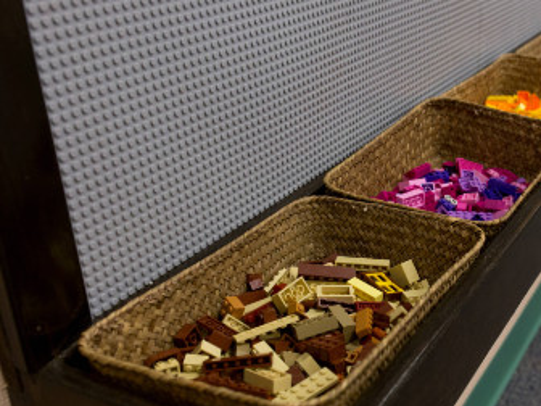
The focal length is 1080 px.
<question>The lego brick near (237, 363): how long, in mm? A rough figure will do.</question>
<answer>45mm.</answer>
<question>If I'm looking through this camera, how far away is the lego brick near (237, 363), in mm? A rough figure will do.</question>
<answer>694mm.</answer>
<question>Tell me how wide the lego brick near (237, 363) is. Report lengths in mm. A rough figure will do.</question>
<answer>9mm.</answer>
